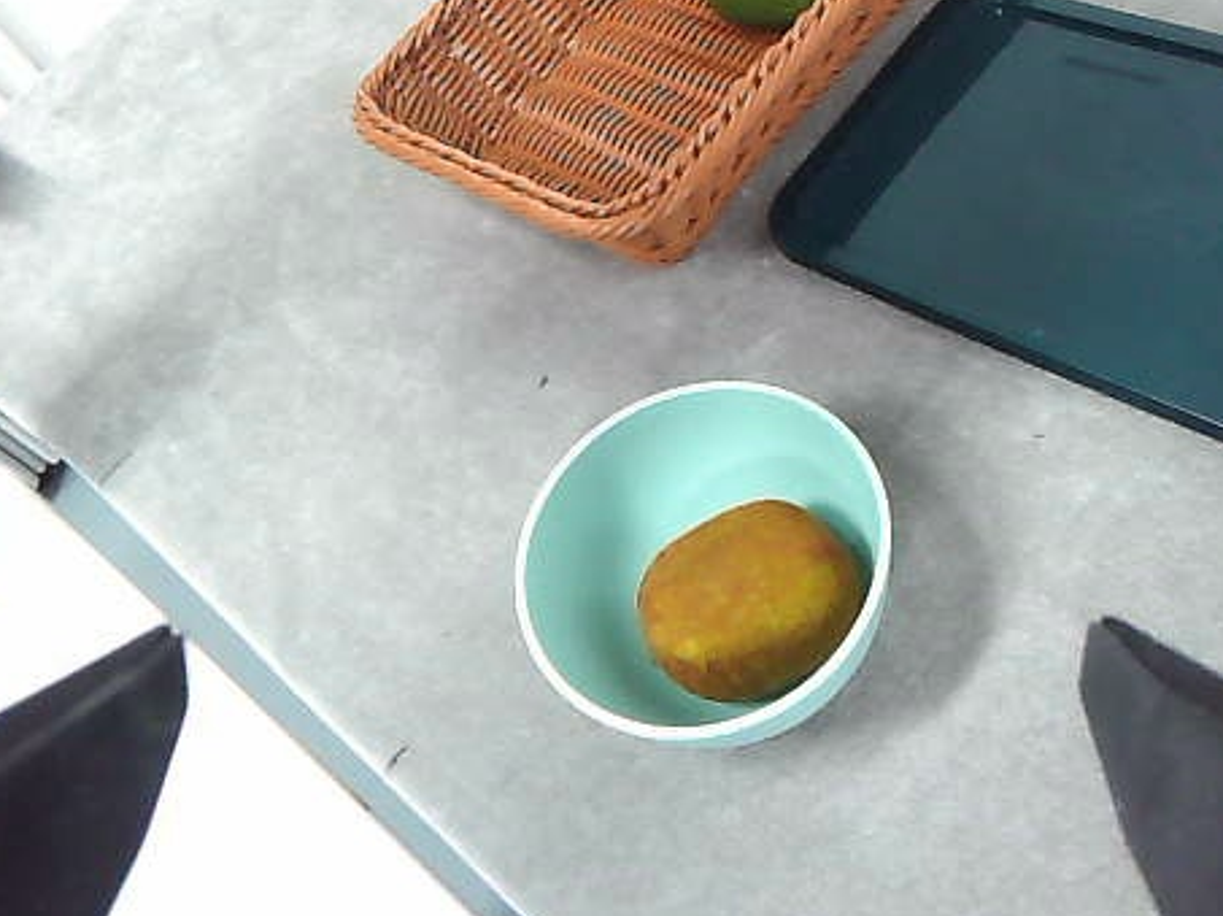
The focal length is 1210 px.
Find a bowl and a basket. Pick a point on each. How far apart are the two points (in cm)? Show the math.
Bowl: at (687, 452), depth ≈ 42.3 cm
Basket: at (573, 85), depth ≈ 59.1 cm
Offset in the image plane ≈ 17.4 cm
Depth offset = 59.1 - 42.3 = 16.8 cm
Straight-line distance = √(offset in the image plane² + depth offset²) = √(17.4² + 16.8²) = 24.2 cm
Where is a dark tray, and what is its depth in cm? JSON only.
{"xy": [1216, 228], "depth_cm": 43.4}
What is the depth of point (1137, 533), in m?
0.386
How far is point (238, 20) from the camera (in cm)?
74.2
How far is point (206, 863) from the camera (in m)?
0.430
